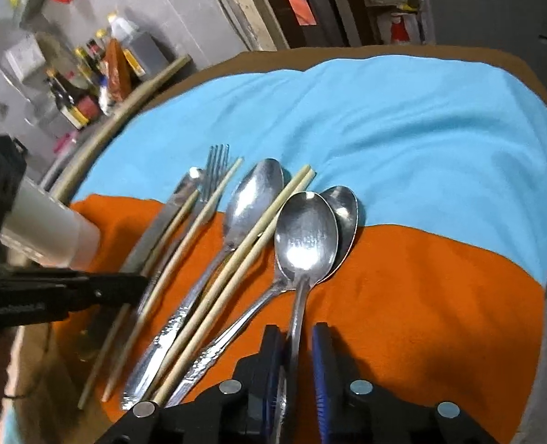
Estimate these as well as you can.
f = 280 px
Prompt: Check whether the camera can see a small spoon.
Response: Yep

Prompt: Find a larger spoon. Give the pixel, then the depth in centimetres.
Response: (252, 202), 16 cm

